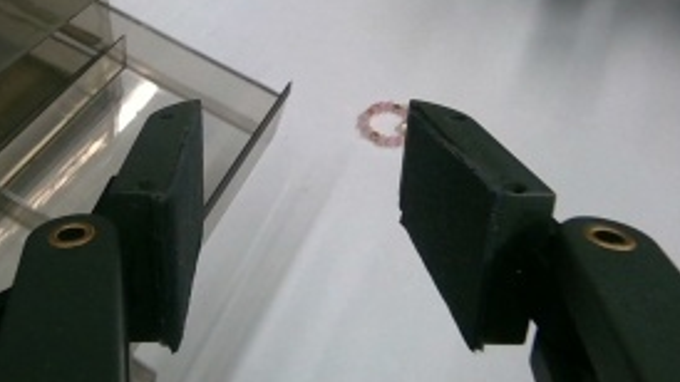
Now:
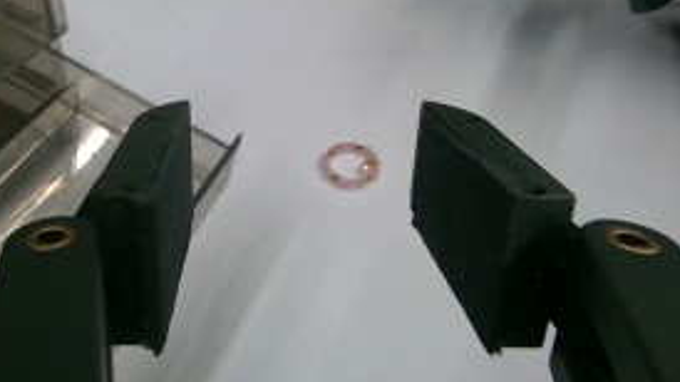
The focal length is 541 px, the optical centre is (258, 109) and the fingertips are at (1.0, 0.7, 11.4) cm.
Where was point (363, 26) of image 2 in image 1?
out of view
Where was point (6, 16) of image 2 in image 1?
out of view
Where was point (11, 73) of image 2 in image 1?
[60, 27]
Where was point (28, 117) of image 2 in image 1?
[72, 77]
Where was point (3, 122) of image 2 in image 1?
[53, 77]
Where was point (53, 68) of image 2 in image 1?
[99, 24]
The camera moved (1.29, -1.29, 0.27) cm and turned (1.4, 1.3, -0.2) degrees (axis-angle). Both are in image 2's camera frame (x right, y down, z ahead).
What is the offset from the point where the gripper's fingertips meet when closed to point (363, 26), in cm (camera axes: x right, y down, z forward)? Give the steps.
In image 1: out of view, so can't triangulate
Depth ≈ 33.2 cm
Right of the camera = (x - centre x) · depth / focal length = (363 - 258) · 33.2 / 541 = 6.4 cm
Down from the camera = (y - centre y) · depth / focal length = (26 - 109) · 33.2 / 541 = -5.1 cm
From the fingertips = (right, down, depth) - fingertips = (6.4, -5.1, 33.2) - (1.0, 0.7, 11.4) = (5.4, -5.8, 21.8) cm
Between the fingers? no
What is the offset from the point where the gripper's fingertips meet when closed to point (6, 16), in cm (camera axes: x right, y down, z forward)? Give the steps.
In image 1: out of view, so can't triangulate
Depth ≈ 17.3 cm
Right of the camera = (x - centre x) · depth / focal length = (6 - 258) · 17.3 / 541 = -8.1 cm
Down from the camera = (y - centre y) · depth / focal length = (16 - 109) · 17.3 / 541 = -3.0 cm
From the fingertips = (right, down, depth) - fingertips = (-8.1, -3.0, 17.3) - (1.0, 0.7, 11.4) = (-9.1, -3.7, 5.9) cm
Between the fingers? no
